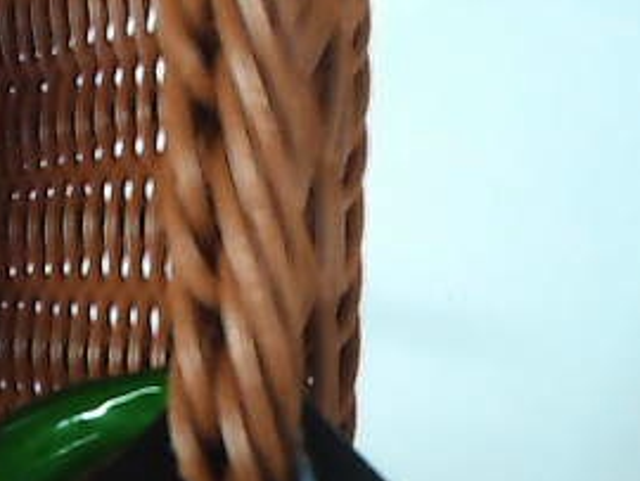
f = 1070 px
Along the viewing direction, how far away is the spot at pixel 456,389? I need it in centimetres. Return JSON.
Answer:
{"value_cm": 32.4}
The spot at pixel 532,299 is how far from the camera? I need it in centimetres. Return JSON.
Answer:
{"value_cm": 32.4}
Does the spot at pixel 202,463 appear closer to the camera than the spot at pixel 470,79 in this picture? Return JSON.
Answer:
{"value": true}
